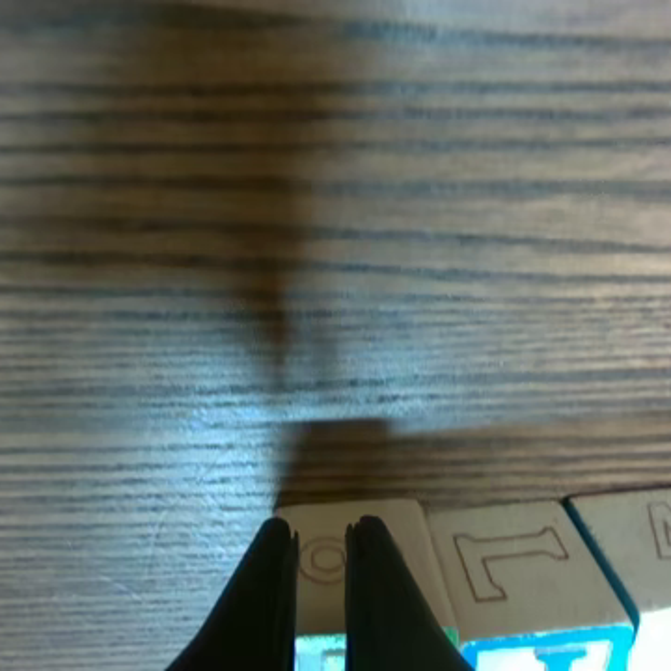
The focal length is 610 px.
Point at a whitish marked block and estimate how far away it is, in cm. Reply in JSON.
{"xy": [541, 614], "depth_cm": 10.2}
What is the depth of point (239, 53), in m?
0.085
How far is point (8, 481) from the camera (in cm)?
11.6
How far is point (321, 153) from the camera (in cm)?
9.2
